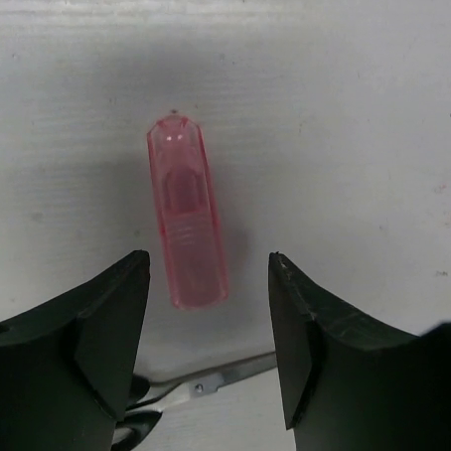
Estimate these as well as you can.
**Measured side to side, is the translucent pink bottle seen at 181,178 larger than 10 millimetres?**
yes

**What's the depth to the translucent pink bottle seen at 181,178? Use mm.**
152 millimetres

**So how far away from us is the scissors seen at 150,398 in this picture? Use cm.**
20.9 centimetres

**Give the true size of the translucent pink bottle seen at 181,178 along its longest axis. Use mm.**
83 millimetres

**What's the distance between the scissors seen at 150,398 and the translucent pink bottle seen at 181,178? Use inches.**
5.1 inches

